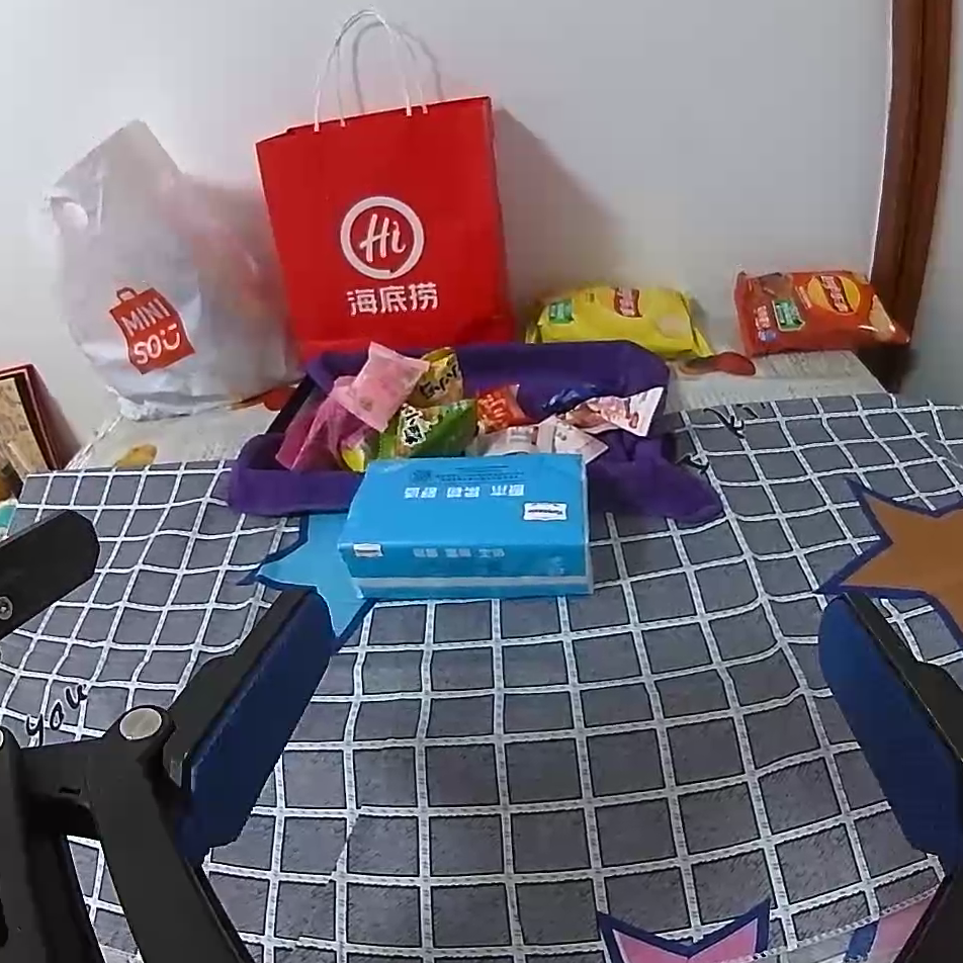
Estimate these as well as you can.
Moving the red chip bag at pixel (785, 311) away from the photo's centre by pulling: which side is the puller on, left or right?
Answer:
Right
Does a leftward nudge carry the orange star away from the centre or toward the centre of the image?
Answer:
Toward the centre
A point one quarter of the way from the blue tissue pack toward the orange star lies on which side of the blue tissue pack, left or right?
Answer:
Right
